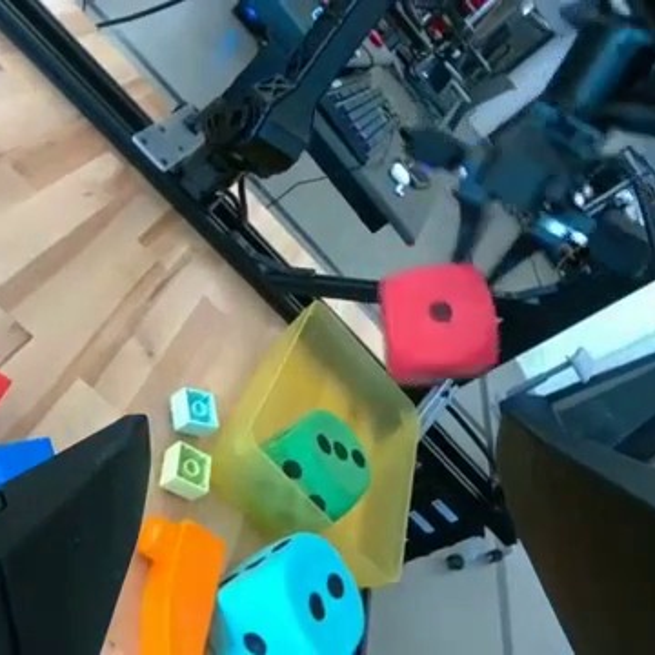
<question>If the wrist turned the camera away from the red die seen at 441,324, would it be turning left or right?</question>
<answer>left</answer>
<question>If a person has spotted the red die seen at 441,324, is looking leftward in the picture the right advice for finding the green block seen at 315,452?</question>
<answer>yes</answer>
